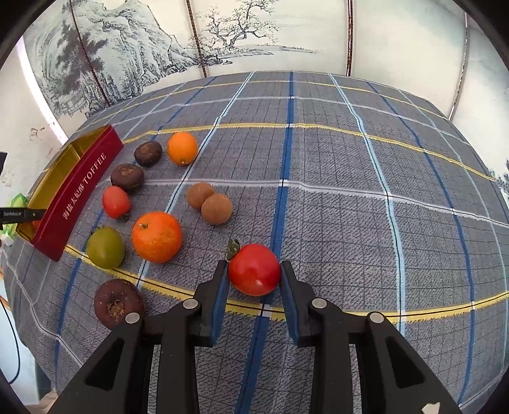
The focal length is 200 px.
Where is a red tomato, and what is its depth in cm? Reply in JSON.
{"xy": [253, 270], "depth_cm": 10.3}
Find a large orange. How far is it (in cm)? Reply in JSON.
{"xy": [156, 235], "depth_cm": 12.6}
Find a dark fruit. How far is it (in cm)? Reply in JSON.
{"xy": [147, 154], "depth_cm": 21.0}
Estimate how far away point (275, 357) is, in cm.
9.9
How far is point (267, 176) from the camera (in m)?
0.19
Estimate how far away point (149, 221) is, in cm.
13.0
